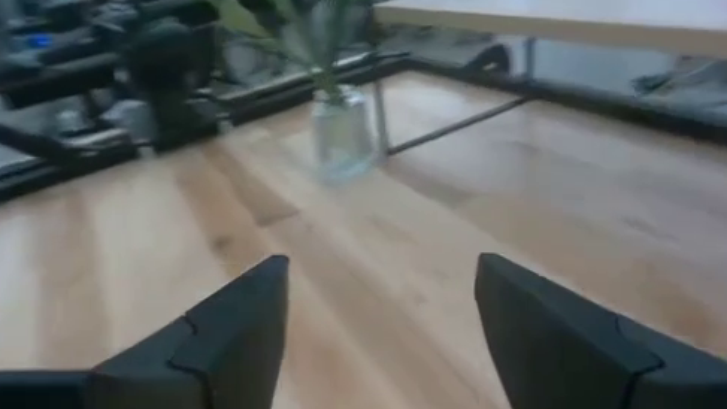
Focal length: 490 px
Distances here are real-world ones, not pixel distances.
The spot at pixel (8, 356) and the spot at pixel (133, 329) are 0.086 m apart.
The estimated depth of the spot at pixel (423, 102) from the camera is 0.626 m.
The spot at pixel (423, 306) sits 0.302 m from the camera.
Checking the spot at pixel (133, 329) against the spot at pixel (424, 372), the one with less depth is the spot at pixel (424, 372).
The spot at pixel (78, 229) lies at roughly 0.460 m from the camera.
